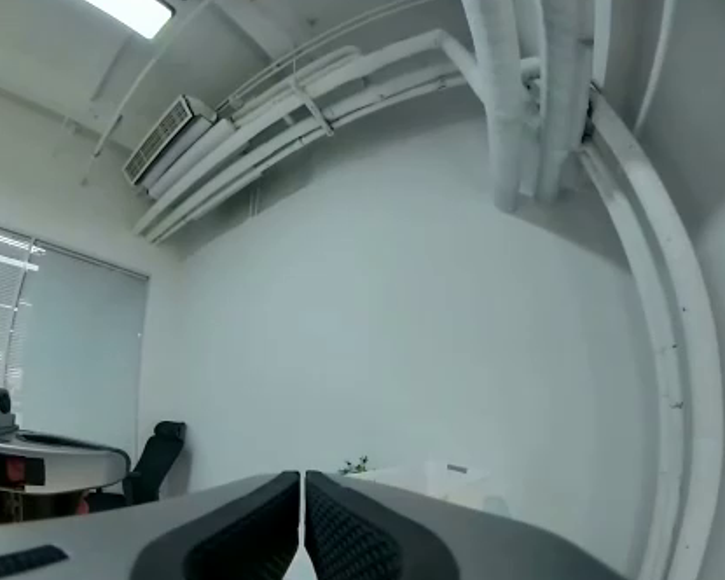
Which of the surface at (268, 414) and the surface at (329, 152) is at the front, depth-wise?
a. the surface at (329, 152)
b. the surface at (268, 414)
b. the surface at (268, 414)

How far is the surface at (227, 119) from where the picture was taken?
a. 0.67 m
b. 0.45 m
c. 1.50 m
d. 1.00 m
c. 1.50 m

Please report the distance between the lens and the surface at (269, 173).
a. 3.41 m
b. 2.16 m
b. 2.16 m

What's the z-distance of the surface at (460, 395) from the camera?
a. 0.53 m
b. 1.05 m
b. 1.05 m

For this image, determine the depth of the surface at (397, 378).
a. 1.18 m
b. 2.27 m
a. 1.18 m

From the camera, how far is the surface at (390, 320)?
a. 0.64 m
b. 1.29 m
b. 1.29 m

